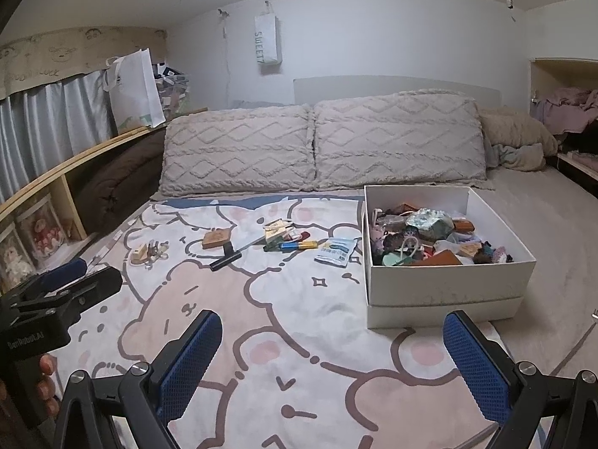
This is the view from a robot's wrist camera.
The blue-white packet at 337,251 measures 6.9 cm across.
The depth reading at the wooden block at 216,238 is 62.7 cm.
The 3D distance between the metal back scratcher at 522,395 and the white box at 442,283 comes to 29.4 cm.
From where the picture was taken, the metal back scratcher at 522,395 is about 5.1 cm away.
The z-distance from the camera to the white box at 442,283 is 33.0 cm.
